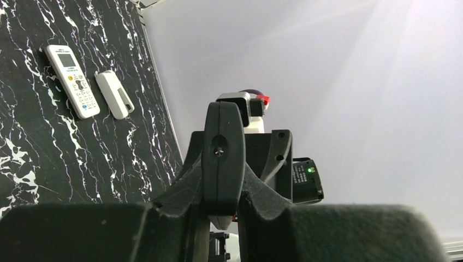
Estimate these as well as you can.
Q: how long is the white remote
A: Roughly 13.2 centimeters at its longest.
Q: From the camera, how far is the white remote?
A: The camera is 41.1 centimeters from the white remote.
